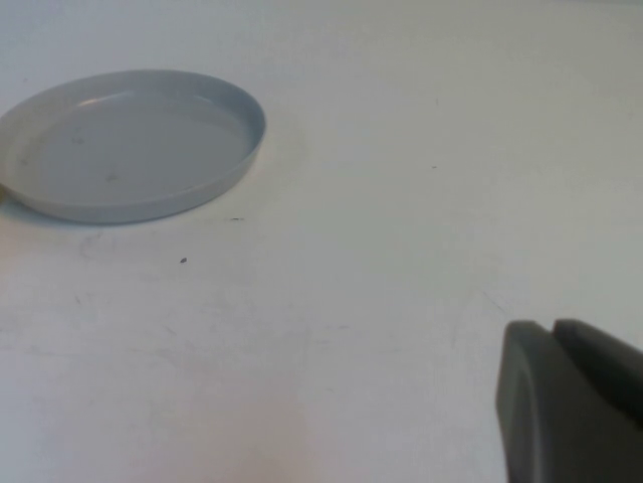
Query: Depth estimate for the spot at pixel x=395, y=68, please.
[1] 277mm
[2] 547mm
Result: [2]
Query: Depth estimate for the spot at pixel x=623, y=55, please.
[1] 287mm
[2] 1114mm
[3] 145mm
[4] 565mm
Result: [4]
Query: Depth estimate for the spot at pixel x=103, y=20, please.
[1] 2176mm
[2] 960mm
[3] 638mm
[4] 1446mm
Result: [3]
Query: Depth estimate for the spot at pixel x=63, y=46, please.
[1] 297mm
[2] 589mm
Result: [2]
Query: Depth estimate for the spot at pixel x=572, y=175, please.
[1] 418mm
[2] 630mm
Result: [1]
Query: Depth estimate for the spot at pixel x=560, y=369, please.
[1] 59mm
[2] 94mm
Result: [2]
